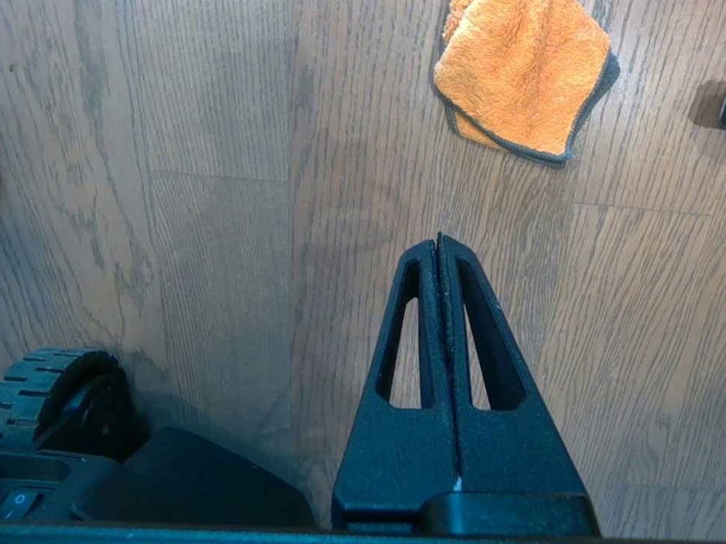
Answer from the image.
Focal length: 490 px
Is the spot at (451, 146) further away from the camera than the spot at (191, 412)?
Nope.
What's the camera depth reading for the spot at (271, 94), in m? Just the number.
0.418
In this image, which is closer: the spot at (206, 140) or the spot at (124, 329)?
spot at (206, 140)
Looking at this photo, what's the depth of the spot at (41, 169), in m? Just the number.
0.464
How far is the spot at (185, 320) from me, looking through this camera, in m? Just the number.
0.505
